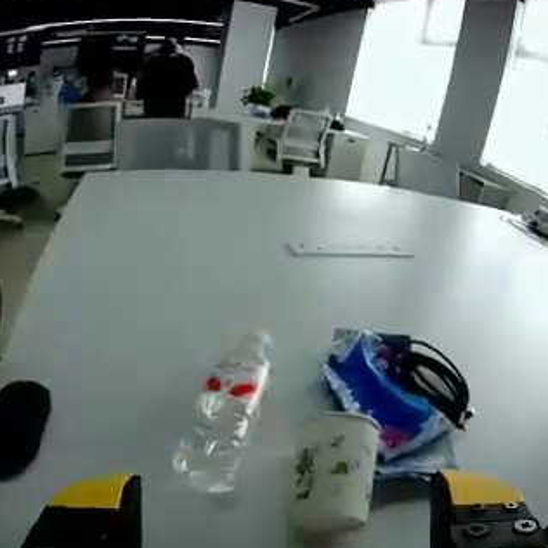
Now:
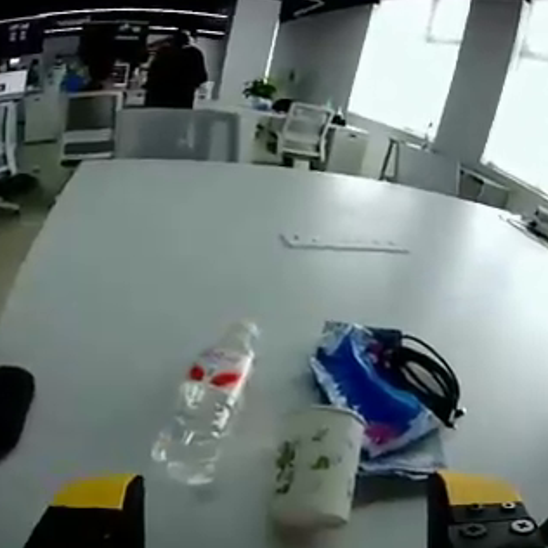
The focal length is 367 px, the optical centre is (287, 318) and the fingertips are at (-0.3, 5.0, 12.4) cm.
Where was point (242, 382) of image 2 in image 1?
[259, 391]
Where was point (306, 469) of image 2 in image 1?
[325, 474]
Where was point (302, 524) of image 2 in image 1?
[322, 529]
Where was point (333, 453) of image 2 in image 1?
[351, 458]
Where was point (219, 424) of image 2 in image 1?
[239, 433]
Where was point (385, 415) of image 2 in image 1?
[398, 419]
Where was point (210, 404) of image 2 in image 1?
[230, 415]
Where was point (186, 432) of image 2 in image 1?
[207, 442]
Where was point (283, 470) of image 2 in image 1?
[303, 476]
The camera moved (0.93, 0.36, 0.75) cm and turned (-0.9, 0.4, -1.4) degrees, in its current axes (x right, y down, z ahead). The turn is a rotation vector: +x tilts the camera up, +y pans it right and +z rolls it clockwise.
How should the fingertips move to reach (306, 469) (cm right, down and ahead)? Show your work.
Same point in image 1: (325, 474)
Lens distortion: too large to triangulate
Depth by eye ~ 23.4 cm
Right of the camera ~ 1.2 cm
Down from the camera ~ 10.2 cm
From the fingertips = (right, down, depth) - fingertips = (1.2, 10.2, 23.4) - (-0.3, 5.0, 12.4) = (1.5, 5.2, 11.0) cm
Is that point where the fingertips would close? no
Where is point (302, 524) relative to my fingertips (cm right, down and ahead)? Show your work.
Same point in image 1: (322, 529)
Lens distortion: too large to triangulate
Depth by eye ~ 22.4 cm
Right of the camera ~ 1.0 cm
Down from the camera ~ 14.2 cm
From the fingertips = (right, down, depth) - fingertips = (1.0, 14.2, 22.4) - (-0.3, 5.0, 12.4) = (1.3, 9.2, 10.0) cm
Is that point where the fingertips would close? no
